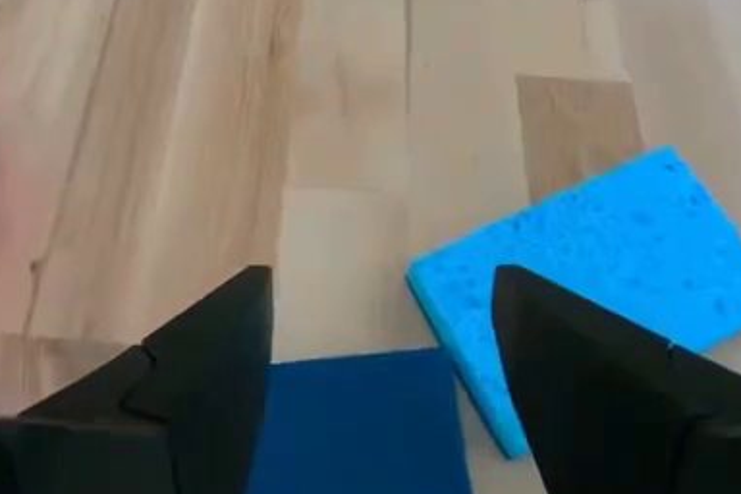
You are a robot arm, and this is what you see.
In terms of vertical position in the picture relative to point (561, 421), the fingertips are further up.
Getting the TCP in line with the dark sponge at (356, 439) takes 0.3cm to the left and 6.4cm down.
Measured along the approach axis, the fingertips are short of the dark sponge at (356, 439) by 3.7cm.
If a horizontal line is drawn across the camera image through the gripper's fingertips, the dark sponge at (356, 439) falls below it.
